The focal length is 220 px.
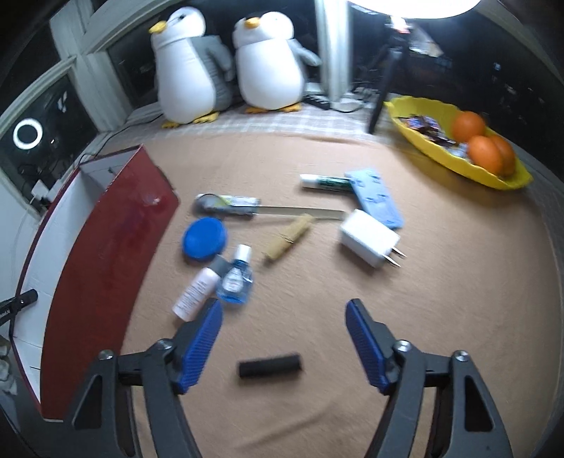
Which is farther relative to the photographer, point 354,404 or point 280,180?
point 280,180

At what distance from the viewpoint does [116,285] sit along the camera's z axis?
0.566 ft

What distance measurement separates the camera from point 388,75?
0.226 meters

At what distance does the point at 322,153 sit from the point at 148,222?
24.3 cm

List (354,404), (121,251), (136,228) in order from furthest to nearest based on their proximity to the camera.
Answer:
(136,228) > (121,251) > (354,404)

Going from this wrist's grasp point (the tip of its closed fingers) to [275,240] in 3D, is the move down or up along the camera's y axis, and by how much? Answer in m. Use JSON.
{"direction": "up", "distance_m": 0.041}

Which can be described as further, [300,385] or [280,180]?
[280,180]

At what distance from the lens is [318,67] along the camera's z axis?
34.3 cm

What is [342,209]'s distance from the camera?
0.232 metres

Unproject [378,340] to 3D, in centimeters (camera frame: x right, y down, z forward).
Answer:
(3.8, 3.8, 7.6)

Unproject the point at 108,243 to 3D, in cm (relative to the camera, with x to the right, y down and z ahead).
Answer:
(-16.9, -0.2, 16.1)

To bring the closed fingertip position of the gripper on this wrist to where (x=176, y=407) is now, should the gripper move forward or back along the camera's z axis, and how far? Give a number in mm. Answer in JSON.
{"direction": "back", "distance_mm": 87}

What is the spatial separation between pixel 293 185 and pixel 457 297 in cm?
22.9

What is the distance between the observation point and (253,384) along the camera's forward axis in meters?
0.157

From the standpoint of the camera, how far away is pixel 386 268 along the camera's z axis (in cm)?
19.4

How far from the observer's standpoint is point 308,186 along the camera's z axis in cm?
24.7

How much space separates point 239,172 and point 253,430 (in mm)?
299

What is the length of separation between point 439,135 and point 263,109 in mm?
318

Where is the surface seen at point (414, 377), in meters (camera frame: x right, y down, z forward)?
(0.044, 0.044, 0.053)

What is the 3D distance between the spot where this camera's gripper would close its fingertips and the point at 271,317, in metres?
0.063

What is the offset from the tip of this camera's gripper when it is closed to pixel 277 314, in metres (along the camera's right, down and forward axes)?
(-0.006, 0.024, 0.057)

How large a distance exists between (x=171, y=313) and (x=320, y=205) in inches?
7.77

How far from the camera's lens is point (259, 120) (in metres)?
0.354

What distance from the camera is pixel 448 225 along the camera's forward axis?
0.206 meters

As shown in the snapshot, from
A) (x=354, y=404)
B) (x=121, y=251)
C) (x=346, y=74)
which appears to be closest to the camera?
(x=354, y=404)

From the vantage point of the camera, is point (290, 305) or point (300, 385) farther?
point (290, 305)

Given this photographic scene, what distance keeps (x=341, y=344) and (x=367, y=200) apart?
0.483ft
